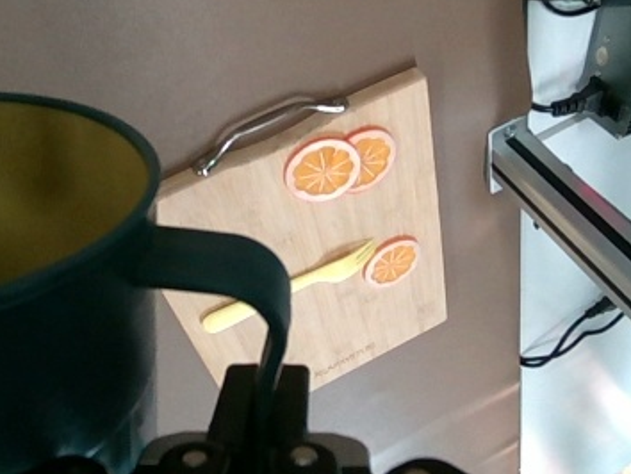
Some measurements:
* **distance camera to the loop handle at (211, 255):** 4.8in
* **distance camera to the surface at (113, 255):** 4.4in
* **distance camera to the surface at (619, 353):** 43.2in
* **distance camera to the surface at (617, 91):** 22.8in
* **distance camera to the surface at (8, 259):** 6.2in
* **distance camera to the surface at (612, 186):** 30.0in
